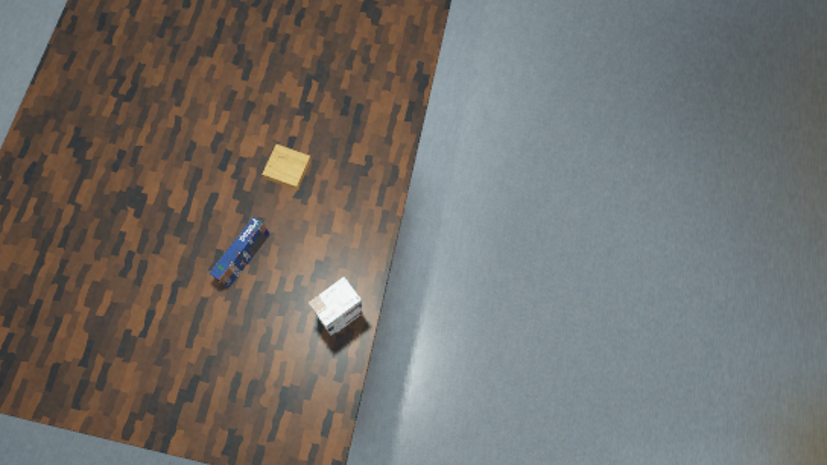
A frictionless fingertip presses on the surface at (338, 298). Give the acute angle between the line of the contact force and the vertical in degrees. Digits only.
0
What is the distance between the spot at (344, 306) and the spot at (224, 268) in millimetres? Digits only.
280
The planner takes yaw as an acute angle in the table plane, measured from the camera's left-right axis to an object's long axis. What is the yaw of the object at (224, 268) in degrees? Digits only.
57
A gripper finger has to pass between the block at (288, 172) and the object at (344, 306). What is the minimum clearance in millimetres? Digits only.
265
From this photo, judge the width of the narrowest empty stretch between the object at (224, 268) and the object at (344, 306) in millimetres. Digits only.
192
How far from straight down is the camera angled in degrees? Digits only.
18
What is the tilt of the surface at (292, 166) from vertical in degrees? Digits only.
88
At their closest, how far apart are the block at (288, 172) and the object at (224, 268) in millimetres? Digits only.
113
